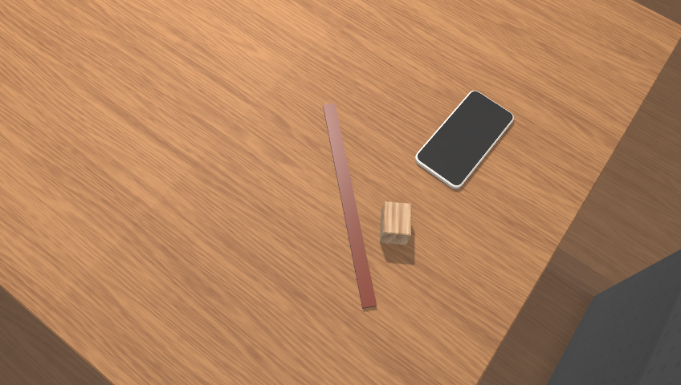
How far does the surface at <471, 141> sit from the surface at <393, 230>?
18.9 centimetres.
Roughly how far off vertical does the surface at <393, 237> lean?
1 degree.
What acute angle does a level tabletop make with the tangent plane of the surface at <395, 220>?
0 degrees.
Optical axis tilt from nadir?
26 degrees.
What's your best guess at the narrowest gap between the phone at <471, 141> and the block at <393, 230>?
6.9 centimetres.
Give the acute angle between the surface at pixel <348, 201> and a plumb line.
90 degrees.
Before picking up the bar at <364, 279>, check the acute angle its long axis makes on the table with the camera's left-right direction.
80 degrees.
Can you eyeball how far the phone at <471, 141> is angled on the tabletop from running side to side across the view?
51 degrees.
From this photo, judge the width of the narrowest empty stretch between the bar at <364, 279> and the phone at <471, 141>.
9.2 centimetres.
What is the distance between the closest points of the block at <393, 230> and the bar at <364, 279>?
2.0 centimetres.
